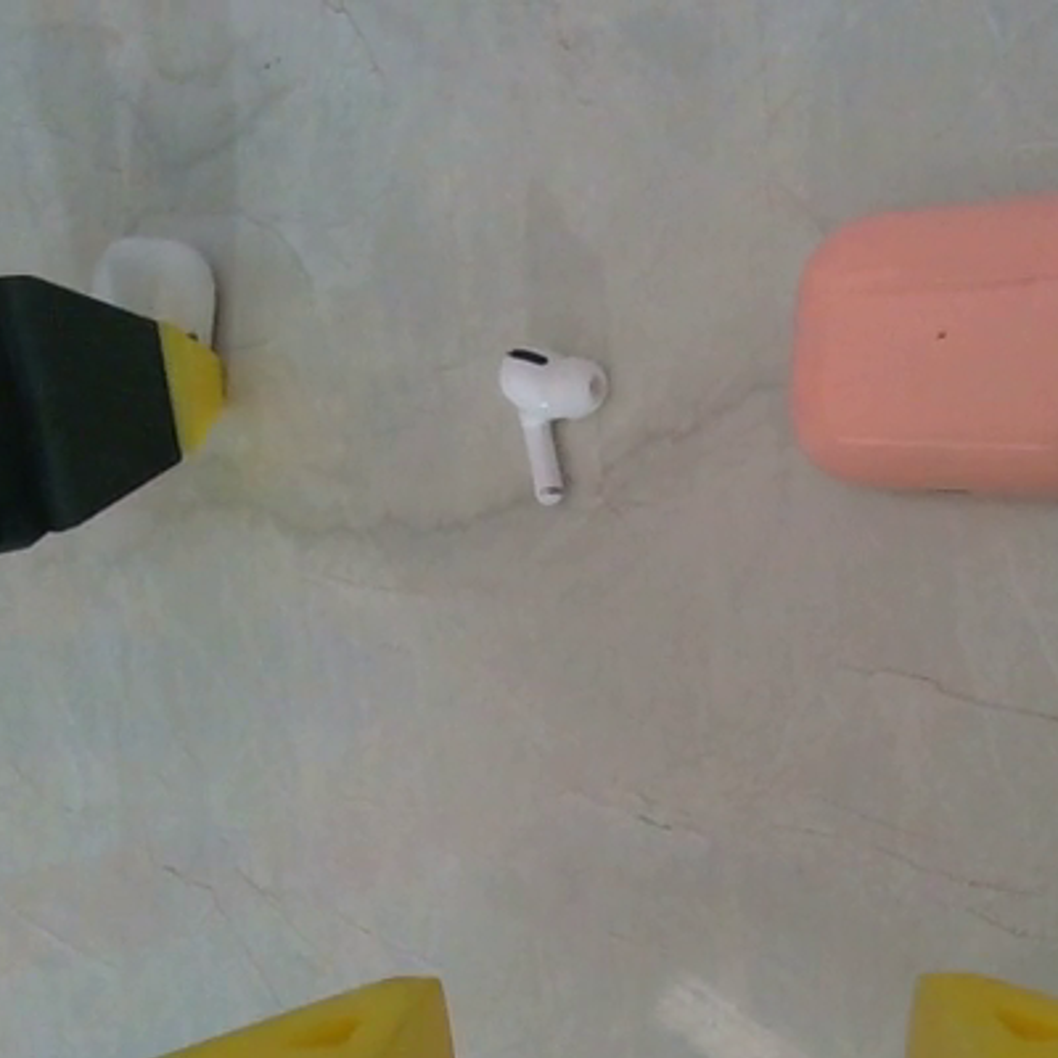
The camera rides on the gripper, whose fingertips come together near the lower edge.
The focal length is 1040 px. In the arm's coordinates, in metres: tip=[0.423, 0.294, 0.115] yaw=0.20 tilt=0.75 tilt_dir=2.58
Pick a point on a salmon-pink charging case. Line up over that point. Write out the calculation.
Salmon-pink charging case: pixel (985, 342)
Where the gripper would land: (1005, 857)
Error right in the image ≈ 0.006 m
Error up in the image ≈ 0.081 m
Image right, in the arm's axes = (cos(yaw), sin(yaw)) = (cos(0.20), sin(0.20)) = (0.980, 0.199)
Image up, in the arm's axes = (-sin(yaw), cos(yaw)) = (-0.199, 0.980)
Move = error right × image right + error up × image up = 0.006 × (0.980, 0.199) + 0.081 × (-0.199, 0.980) = (-0.010, 0.081) m
Target = tip + move = (0.423, 0.294) + (-0.010, 0.081) = (0.413, 0.375) m
Distance to move = √((-0.010)² + 0.081²) = 0.082 m
Lined up to begin with (within 0.02 m)? 0.082 ≥ 0.02, so no
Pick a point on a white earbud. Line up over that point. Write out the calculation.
White earbud: pixel (551, 390)
Where the gripper would land: (1005, 857)
Error right in the image ≈ -0.088 m
Error up in the image ≈ 0.091 m
Image right, in the arm's axes = (cos(yaw), sin(yaw)) = (cos(0.20), sin(0.20)) = (0.980, 0.199)
Image up, in the arm's axes = (-sin(yaw), cos(yaw)) = (-0.199, 0.980)
Move = error right × image right + error up × image up = -0.088 × (0.980, 0.199) + 0.091 × (-0.199, 0.980) = (-0.104, 0.072) m
Target = tip + move = (0.423, 0.294) + (-0.104, 0.072) = (0.319, 0.366) m
Distance to move = √((-0.104)² + 0.072²) = 0.126 m
Lined up to begin with (within 0.02 m)? 0.126 ≥ 0.02, so no
